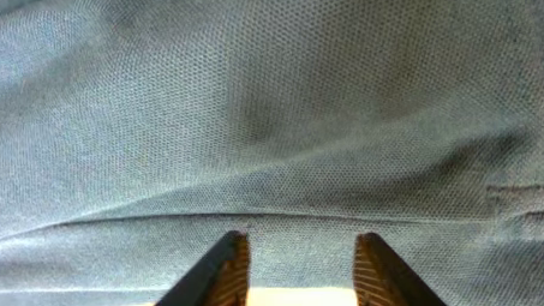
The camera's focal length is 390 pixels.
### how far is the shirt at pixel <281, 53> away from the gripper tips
approx. 5.6 cm

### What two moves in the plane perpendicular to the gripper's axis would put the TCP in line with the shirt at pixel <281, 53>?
0.6 cm left, then 3.8 cm up

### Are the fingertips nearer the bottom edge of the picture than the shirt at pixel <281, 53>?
yes

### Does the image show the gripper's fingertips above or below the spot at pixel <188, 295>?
above

